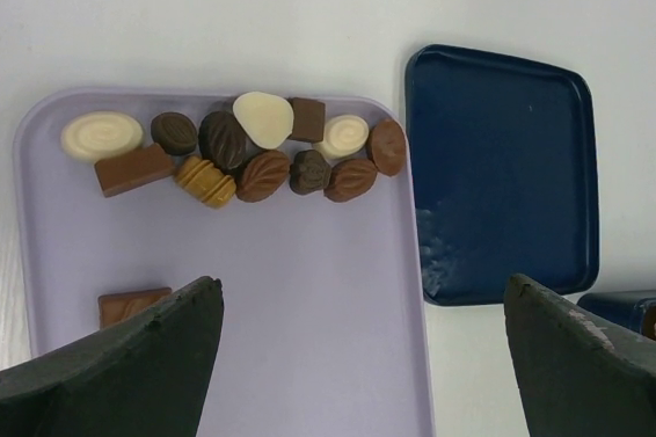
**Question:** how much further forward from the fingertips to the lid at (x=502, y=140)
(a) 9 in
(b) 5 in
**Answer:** a

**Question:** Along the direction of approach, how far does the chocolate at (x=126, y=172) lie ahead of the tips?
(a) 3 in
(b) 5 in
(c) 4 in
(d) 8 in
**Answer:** c

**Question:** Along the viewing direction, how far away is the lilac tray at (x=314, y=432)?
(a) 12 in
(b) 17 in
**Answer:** a

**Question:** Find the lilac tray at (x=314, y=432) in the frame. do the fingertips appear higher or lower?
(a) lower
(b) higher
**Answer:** b

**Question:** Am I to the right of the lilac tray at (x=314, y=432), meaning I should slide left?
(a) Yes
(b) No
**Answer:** a

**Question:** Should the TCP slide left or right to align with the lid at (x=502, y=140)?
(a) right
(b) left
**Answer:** a

